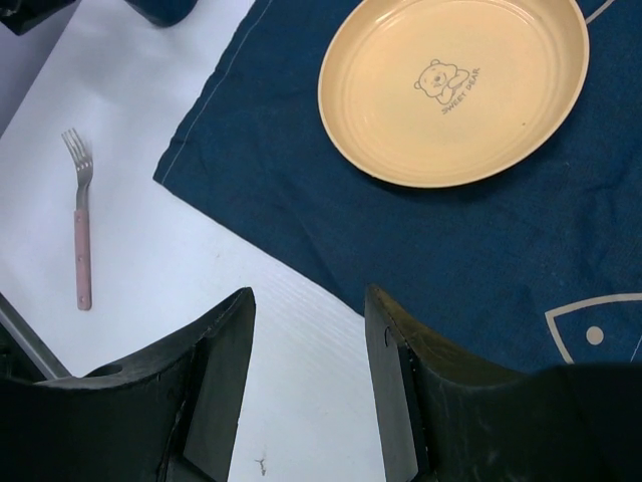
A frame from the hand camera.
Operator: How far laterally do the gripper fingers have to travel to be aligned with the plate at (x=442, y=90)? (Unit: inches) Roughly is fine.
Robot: For the plate: 4 inches right.
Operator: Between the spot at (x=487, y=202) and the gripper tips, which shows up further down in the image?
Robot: In the image, the gripper tips appear further down.
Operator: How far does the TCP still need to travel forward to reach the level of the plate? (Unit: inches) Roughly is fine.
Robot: It's 9 inches.
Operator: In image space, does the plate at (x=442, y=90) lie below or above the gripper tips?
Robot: The plate at (x=442, y=90) appears above the gripper tips in the picture.
